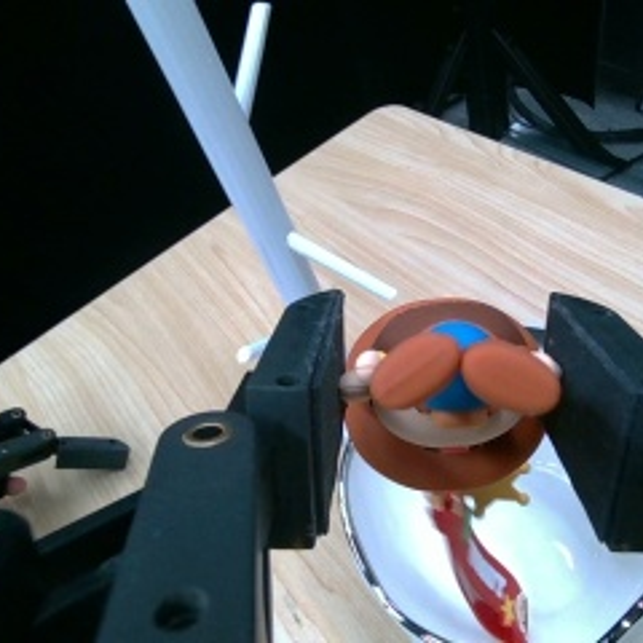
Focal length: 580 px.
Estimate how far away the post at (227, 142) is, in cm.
21.9
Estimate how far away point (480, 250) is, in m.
0.422
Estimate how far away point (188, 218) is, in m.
1.165
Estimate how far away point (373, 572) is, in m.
0.222
